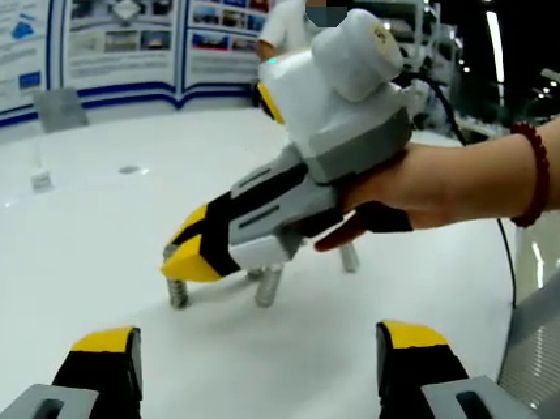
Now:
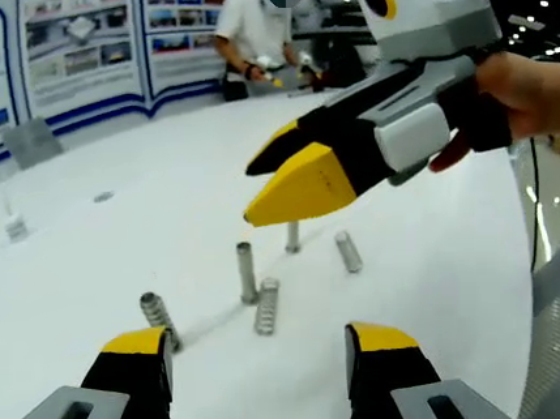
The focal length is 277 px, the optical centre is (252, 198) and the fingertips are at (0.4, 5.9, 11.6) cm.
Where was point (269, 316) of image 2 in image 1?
[269, 292]
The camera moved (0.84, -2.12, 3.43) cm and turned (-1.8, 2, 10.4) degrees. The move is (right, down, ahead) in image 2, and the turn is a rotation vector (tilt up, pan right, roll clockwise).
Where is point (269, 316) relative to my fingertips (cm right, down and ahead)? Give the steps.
In image 1: (269, 292)
Lens distortion: too large to triangulate
Depth ≈ 20.3 cm
Right of the camera ≈ 1.3 cm
Down from the camera ≈ 9.2 cm
Offset = (right, down, depth) - fingertips = (1.3, 9.2, 20.3) - (0.4, 5.9, 11.6) = (0.9, 3.3, 8.7) cm
Between the fingers? no
